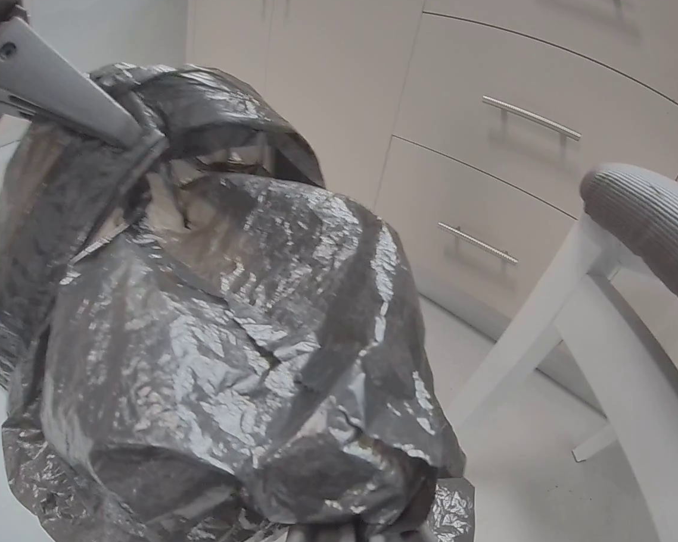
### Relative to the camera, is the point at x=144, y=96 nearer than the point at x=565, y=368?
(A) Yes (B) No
A

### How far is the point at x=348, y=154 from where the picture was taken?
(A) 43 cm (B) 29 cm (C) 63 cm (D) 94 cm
C

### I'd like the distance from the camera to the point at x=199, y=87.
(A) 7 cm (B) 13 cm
B

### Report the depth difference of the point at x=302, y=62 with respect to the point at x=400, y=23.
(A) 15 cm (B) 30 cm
A

